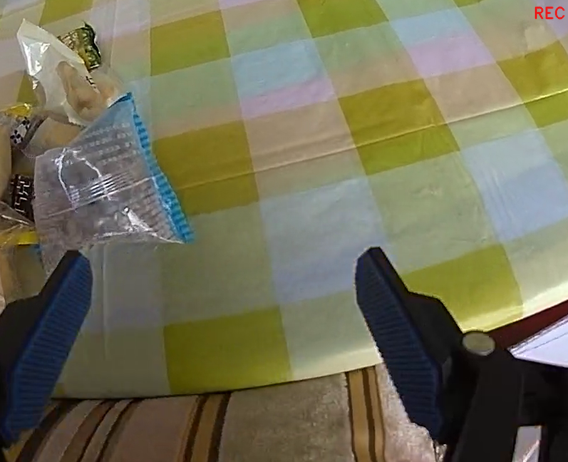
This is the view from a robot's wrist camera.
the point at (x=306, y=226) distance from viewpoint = 8.7 in
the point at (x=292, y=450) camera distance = 6.3 in
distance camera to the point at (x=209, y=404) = 7.3 in
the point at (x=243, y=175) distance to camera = 9.3 in
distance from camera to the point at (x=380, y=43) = 10.5 in
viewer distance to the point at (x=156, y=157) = 9.7 in
